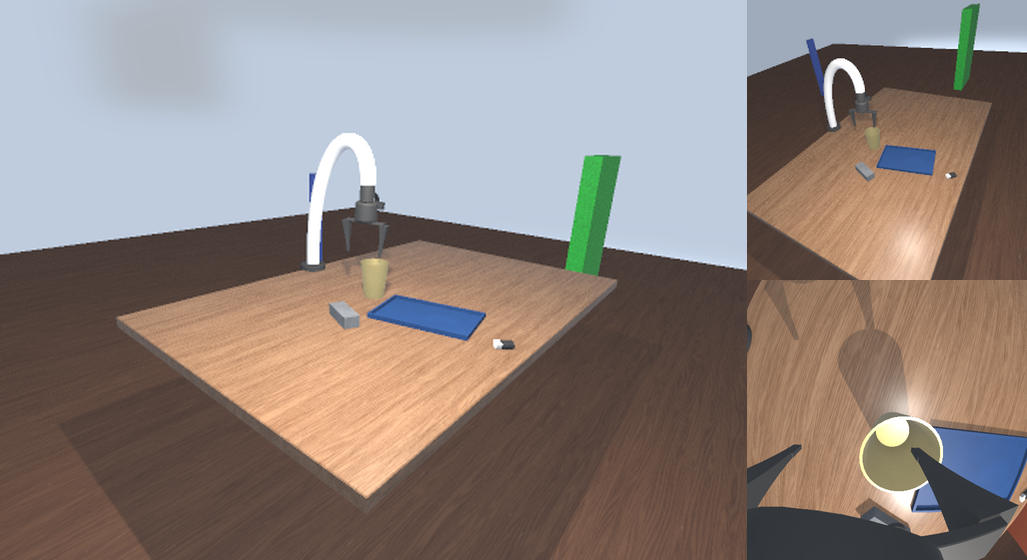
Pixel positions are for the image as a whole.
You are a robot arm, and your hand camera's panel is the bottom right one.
Can you estimate how far the tray at [978, 462] is from pixel [1011, 328] (inches)? Just the number. Answer: 11.5
Can you estimate how far the cup at [895, 454] is from the plug at [1025, 495] (inches)? Just the number. Answer: 16.7
Can you estimate how far pixel [813, 346] is from pixel [757, 304] (inches)? Just the number. Answer: 7.2
Can you estimate how far pixel [779, 324] is from pixel [897, 485] (inches)? Just the number. Answer: 12.6
Can you estimate how far pixel [748, 418] is from pixel [991, 326] (inches)? Just the number. Answer: 20.1
